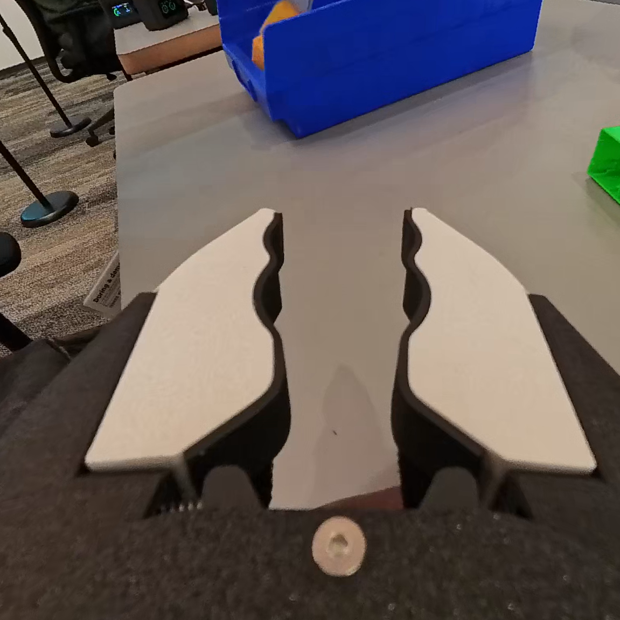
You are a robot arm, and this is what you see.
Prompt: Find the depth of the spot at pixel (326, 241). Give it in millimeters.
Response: 283 mm

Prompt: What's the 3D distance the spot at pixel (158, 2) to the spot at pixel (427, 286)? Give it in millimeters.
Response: 826 mm

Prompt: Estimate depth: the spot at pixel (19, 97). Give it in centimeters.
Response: 353.5 cm

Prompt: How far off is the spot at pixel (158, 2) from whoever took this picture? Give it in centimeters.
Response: 68.0 cm

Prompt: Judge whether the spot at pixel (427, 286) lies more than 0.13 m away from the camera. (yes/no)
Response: No

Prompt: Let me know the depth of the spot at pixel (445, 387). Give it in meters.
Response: 0.073 m

